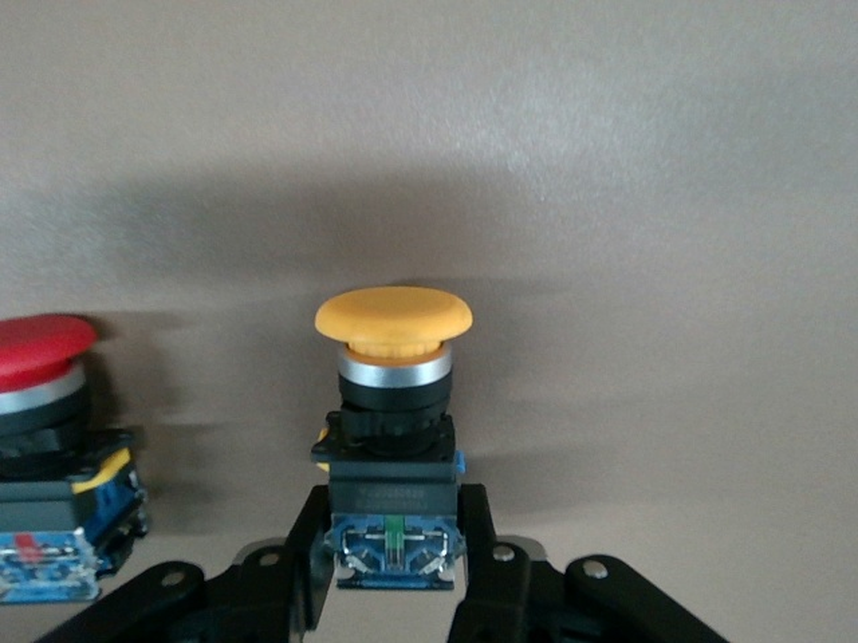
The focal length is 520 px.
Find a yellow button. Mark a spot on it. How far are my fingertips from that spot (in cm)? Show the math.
Where the fingertips would meet: pixel (398, 512), depth ≈ 16.4 cm
Yellow button: pixel (389, 322), depth ≈ 13.2 cm
Ahead = object depth - fingertip depth = 13.2 - 16.4 = -3.2 cm
Right of the fingertips ≈ 0.0 cm
Down from the fingertips ≈ -6.0 cm
Straight-line distance = √(ahead² + right² + down²) = √((-3.2)² + 0.0² + (-6.0)²) = 6.8 cm
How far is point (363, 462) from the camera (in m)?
0.135
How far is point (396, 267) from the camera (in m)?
0.155
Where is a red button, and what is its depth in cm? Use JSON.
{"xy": [40, 344], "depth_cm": 13.9}
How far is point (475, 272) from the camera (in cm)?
15.5
